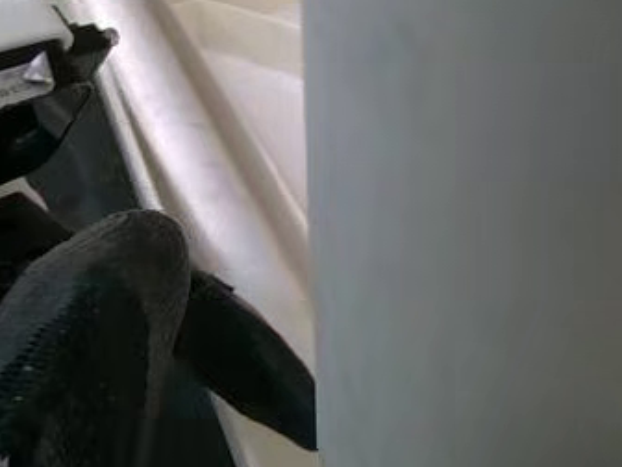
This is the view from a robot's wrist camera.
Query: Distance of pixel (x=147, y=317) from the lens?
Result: Somewhere near 8.3 cm.
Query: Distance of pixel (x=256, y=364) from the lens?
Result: Somewhere near 17.4 cm.
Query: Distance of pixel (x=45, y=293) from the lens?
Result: Somewhere near 7.7 cm.
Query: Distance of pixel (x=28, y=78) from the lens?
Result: Somewhere near 14.0 cm.
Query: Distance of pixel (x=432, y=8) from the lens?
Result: Somewhere near 4.9 cm.
